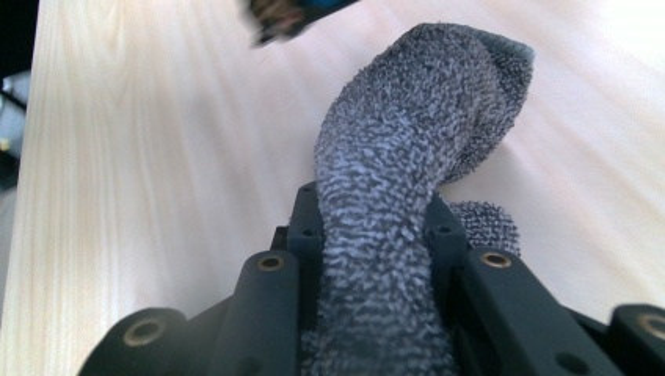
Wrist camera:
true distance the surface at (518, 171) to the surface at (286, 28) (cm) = 12
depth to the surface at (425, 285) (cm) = 7
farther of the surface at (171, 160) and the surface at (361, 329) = surface at (171, 160)
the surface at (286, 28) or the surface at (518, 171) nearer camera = surface at (286, 28)
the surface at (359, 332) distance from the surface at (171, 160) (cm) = 18
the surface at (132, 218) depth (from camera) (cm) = 18
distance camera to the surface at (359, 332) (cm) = 6
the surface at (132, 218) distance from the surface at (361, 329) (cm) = 17
